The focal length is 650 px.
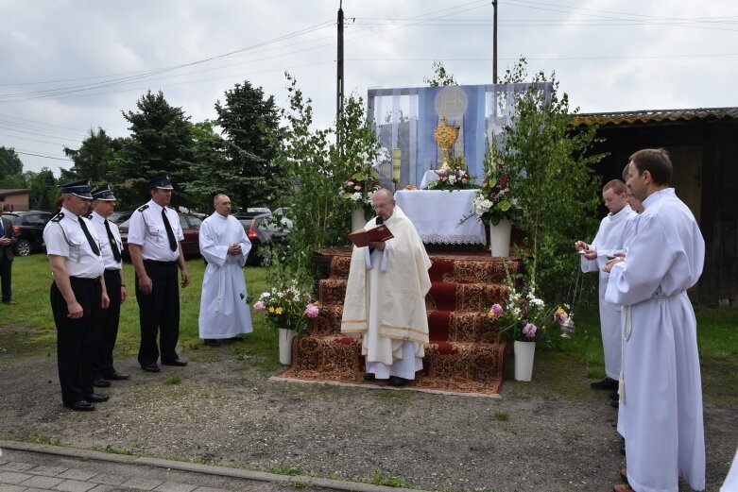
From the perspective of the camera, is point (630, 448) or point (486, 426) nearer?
point (630, 448)

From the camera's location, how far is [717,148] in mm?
11016

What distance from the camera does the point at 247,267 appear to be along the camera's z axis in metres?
17.6

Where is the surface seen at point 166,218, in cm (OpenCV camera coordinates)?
(-221, -30, 711)

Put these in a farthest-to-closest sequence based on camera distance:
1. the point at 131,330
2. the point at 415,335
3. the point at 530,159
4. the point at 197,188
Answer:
the point at 197,188, the point at 131,330, the point at 530,159, the point at 415,335

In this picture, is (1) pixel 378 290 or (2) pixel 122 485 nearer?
(2) pixel 122 485

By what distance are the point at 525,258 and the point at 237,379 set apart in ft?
11.7

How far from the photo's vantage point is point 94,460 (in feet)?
15.0

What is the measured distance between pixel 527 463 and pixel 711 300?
26.8ft

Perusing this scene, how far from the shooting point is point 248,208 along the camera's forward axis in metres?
25.3

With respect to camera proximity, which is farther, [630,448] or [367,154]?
[367,154]

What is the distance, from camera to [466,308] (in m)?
7.41

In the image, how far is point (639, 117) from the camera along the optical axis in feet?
32.2

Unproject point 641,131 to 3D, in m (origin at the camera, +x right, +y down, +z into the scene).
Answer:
(4.67, -1.96, 11.16)

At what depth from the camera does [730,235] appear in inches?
438

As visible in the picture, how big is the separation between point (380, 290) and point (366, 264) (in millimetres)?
294

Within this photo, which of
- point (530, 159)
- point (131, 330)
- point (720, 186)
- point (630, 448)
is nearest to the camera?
point (630, 448)

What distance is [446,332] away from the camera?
712cm

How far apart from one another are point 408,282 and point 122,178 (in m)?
22.6

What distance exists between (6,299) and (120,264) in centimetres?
643

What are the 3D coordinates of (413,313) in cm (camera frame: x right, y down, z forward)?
(44, 67, 647)

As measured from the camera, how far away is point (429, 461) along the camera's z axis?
464cm

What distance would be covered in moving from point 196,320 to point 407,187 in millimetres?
3878
